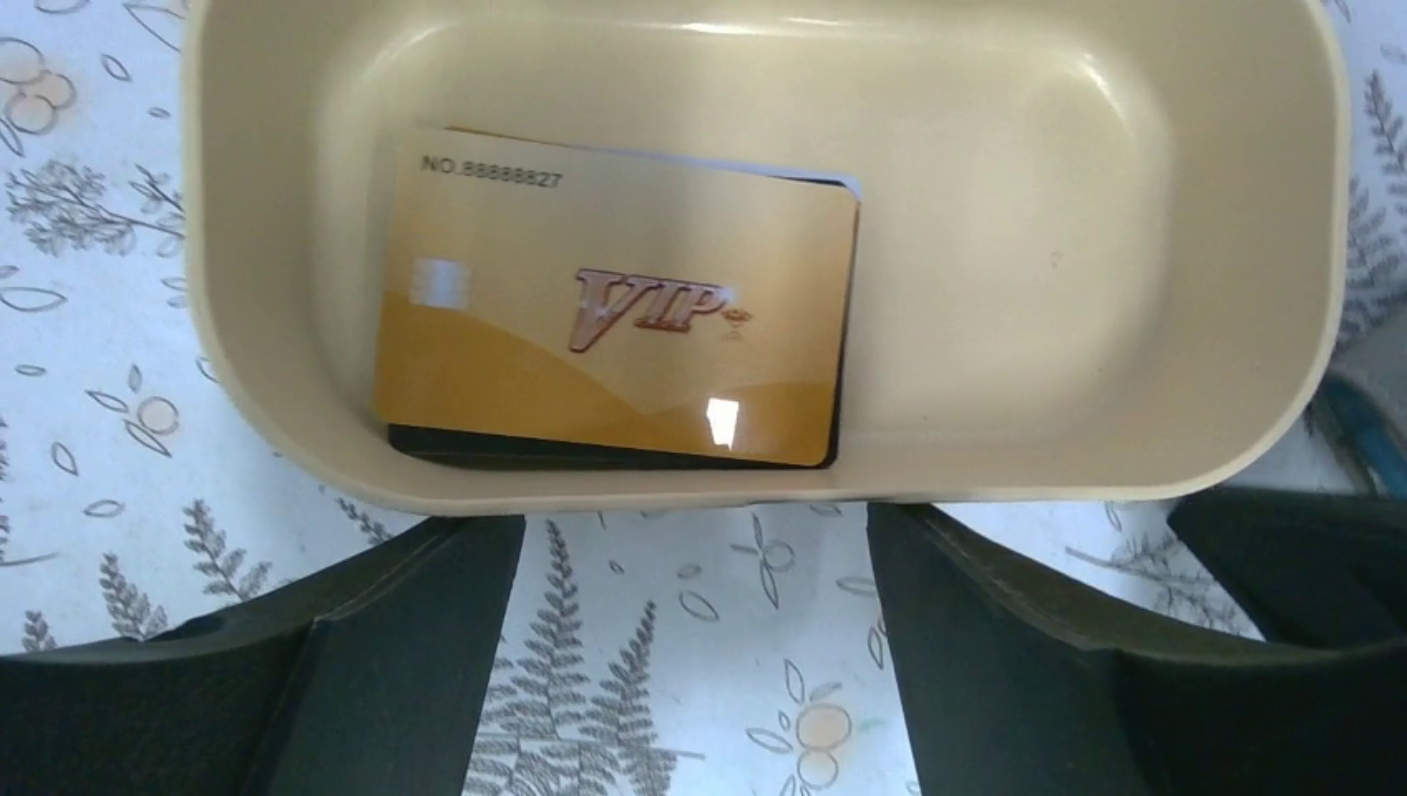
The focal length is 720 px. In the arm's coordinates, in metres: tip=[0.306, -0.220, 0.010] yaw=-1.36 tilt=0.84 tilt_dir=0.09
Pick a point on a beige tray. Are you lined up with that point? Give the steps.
Beige tray: pixel (1092, 145)
Where the gripper would land if it went straight down: (696, 495)
Offset right in the image ≈ 0.090 m
Offset up in the image ≈ 0.077 m
Image right, in the arm's axes = (cos(yaw), sin(yaw)) = (cos(-1.36), sin(-1.36)) = (0.209, -0.978)
Image up, in the arm's axes = (-sin(yaw), cos(yaw)) = (0.978, 0.209)
Move = offset right × image right + offset up × image up = 0.090 × (0.209, -0.978) + 0.077 × (0.978, 0.209) = (0.094, -0.072) m
New position = tip + move = (0.306, -0.220) + (0.094, -0.072) = (0.400, -0.292) m
Length of the move = √(0.094² + (-0.072)²) = 0.118 m
Lined up (within 0.02 m)? 0.118 ≥ 0.02, so no
